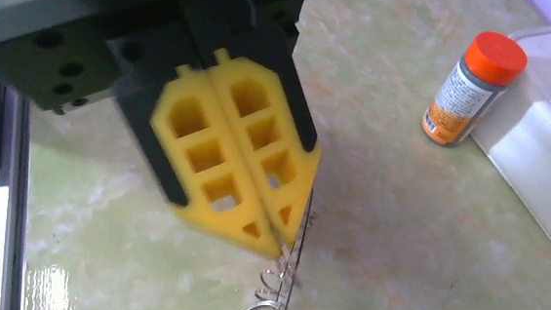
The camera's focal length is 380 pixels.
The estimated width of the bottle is 5 centimeters.
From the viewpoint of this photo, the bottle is 33 centimeters away.
